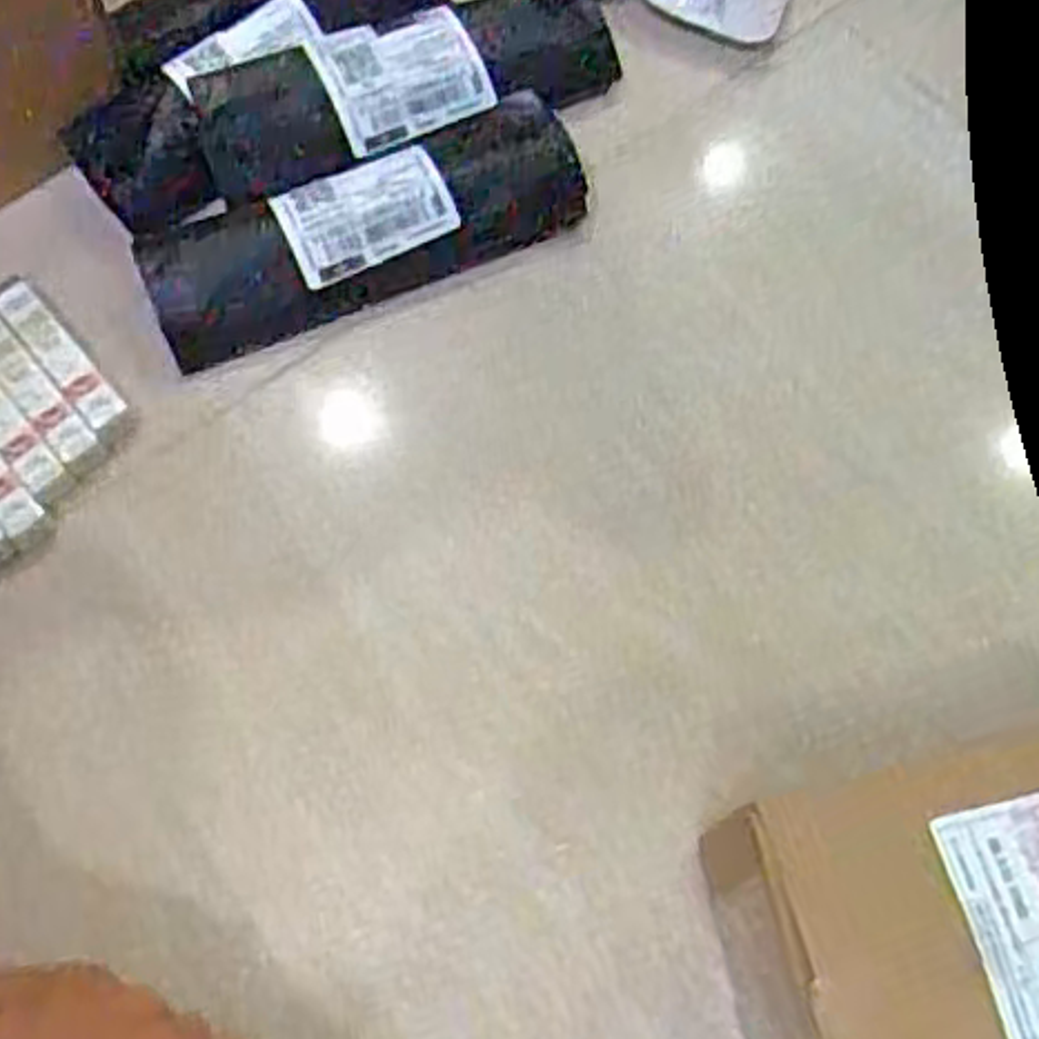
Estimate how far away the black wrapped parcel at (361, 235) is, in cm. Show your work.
Opposite edges: (155, 315), (578, 149)
Real size ≈ 21.0 cm
Size in pixels = √((578 - 155)² + (315 - 149)²) = 454 px
Focal length ≈ 1290 px
Depth = focal length × real size / size in pixels = 1290 × 21.0 / 454 = 59.7 cm
